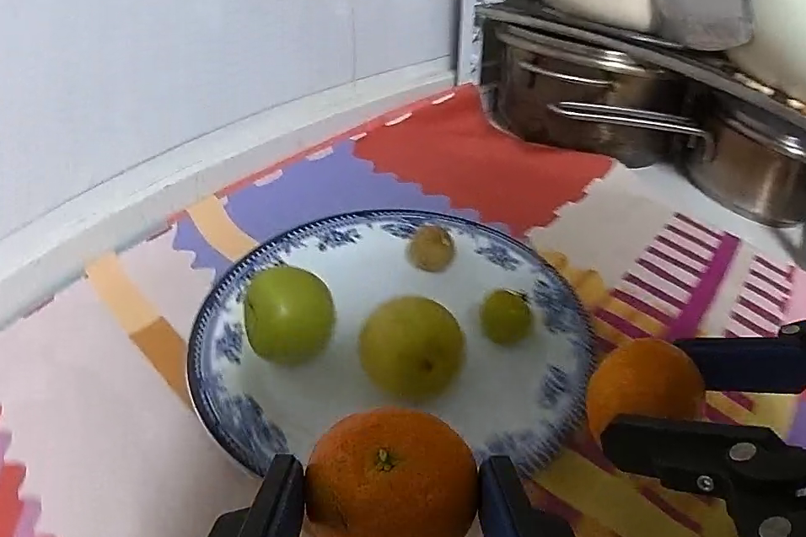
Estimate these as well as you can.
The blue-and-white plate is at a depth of 9.7 inches.
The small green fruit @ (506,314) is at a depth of 10.5 inches.
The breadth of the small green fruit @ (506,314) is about 1.1 inches.
